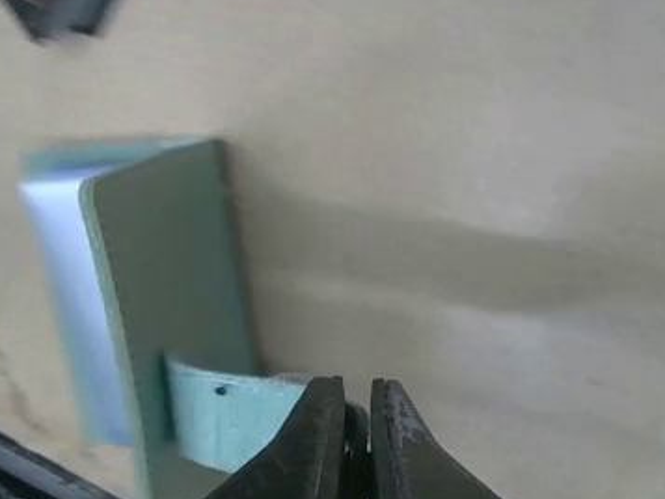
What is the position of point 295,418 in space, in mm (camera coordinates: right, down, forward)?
(-5, 24, 116)

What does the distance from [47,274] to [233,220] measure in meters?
0.089

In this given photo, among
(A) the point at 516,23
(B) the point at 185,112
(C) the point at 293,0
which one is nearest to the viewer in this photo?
(A) the point at 516,23

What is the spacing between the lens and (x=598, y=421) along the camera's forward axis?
0.192 meters

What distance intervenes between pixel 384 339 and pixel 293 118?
0.065 meters

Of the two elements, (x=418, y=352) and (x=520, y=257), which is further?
(x=418, y=352)

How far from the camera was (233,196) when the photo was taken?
0.778 feet

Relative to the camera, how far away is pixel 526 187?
0.615 ft

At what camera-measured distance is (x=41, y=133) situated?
27.7cm

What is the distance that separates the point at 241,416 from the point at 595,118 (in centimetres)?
9.9

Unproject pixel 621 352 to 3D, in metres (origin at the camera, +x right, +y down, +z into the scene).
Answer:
(0.067, 0.024, 0.184)

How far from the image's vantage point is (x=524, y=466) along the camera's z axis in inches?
8.10

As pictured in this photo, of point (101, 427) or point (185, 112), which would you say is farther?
point (101, 427)

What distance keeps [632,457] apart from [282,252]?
10.8 cm

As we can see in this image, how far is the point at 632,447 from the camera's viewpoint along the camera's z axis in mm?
188

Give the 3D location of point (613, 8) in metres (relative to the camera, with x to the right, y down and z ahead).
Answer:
(0.059, -0.050, 0.167)

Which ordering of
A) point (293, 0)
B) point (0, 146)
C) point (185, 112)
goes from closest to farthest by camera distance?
point (293, 0)
point (185, 112)
point (0, 146)

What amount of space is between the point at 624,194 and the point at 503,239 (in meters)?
0.031

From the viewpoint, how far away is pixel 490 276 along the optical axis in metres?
0.198

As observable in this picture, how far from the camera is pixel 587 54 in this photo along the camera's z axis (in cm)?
17.2

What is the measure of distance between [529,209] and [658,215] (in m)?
0.029

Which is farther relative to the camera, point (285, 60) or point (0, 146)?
point (0, 146)

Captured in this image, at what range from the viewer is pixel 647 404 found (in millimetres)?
184
